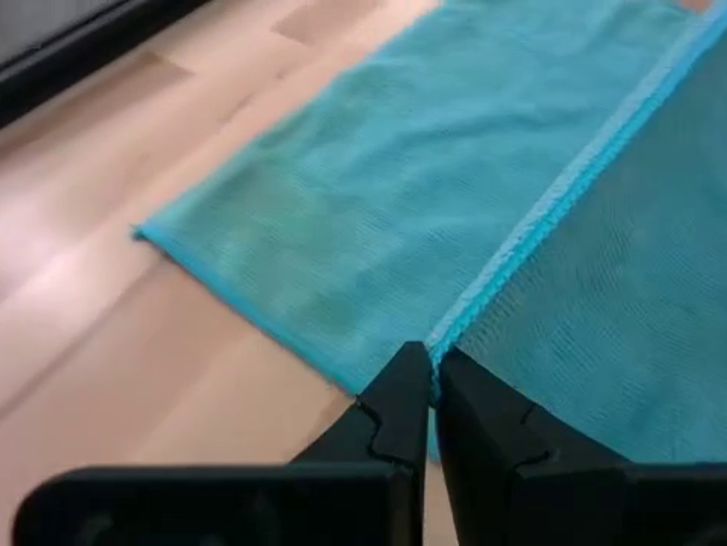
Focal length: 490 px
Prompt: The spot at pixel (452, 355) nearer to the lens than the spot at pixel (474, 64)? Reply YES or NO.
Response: YES.

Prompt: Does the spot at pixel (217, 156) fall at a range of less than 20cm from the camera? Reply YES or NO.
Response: NO.

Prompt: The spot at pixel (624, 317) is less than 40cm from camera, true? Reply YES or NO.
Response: YES.

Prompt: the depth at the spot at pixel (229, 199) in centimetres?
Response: About 22.1cm.

